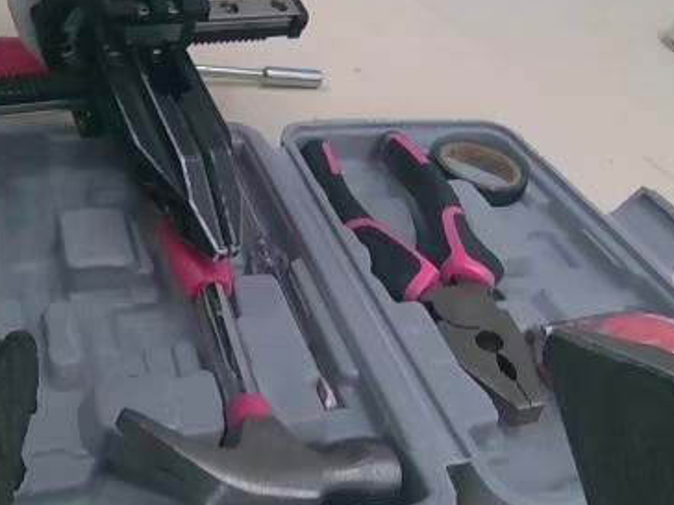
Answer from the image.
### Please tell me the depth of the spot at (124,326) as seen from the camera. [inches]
8.4

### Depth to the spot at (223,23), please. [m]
0.241

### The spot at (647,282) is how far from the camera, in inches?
11.2

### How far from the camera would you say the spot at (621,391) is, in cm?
8.5

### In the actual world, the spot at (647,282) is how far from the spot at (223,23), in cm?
18.1

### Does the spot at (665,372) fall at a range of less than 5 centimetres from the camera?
No

